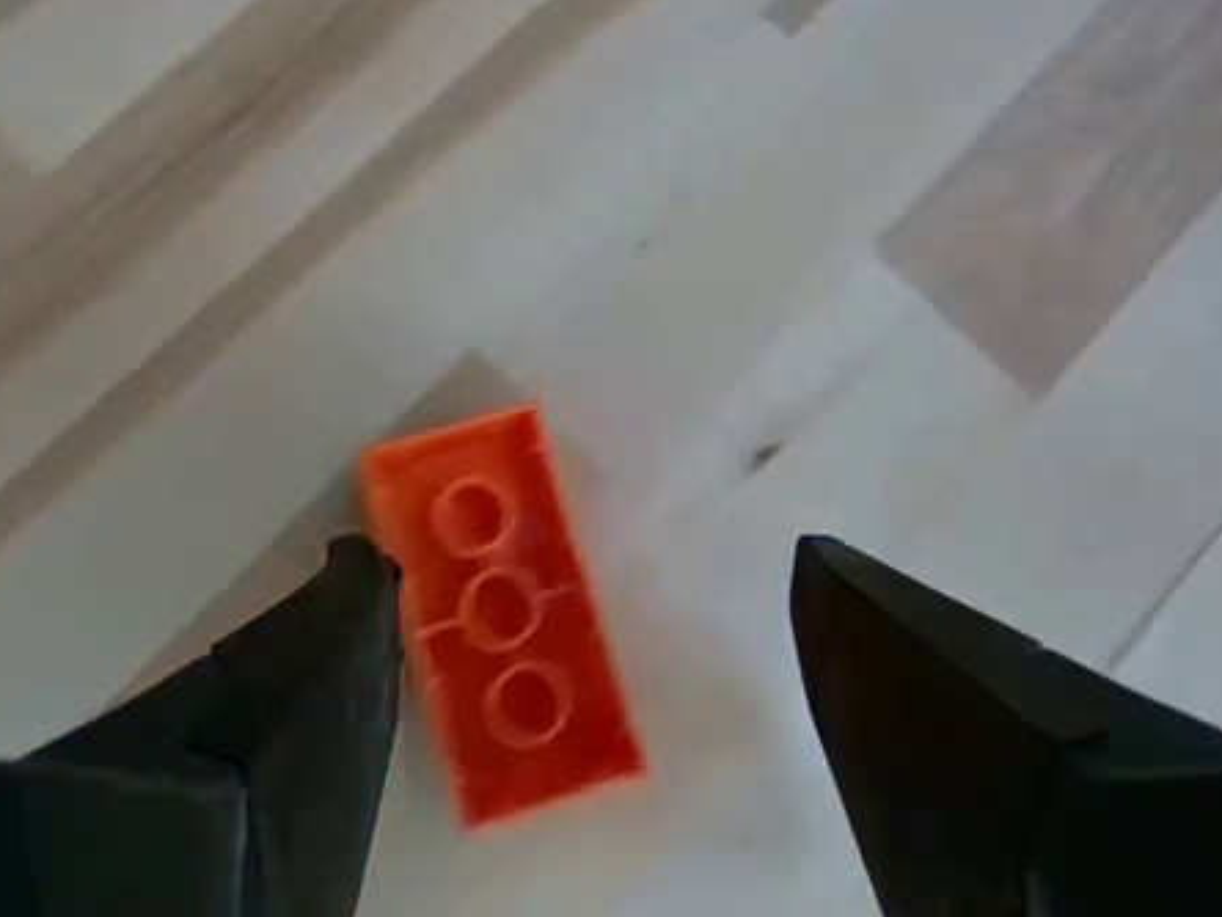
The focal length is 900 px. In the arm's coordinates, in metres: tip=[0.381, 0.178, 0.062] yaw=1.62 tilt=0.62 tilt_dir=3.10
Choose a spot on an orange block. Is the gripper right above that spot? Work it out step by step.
Orange block: at (466, 502)
Spot straight below the gripper: (556, 607)
Offset right in the image ≈ -0.014 m
Offset up in the image ≈ 0.018 m
Image right, in the arm's axes = (cos(yaw), sin(yaw)) = (cos(1.62), sin(1.62)) = (-0.049, 0.999)
Image up, in the arm's axes = (-sin(yaw), cos(yaw)) = (-0.999, -0.049)
Move = offset right · image right + offset up · image up = -0.014 · (-0.049, 0.999) + 0.018 · (-0.999, -0.049) = (-0.017, -0.015) m
New position = tip + move = (0.381, 0.178) + (-0.017, -0.015) = (0.364, 0.163) m
Distance to move = √((-0.017)² + (-0.015)²) = 0.023 m
Lined up (within 0.02 m)? 0.023 ≥ 0.02, so no
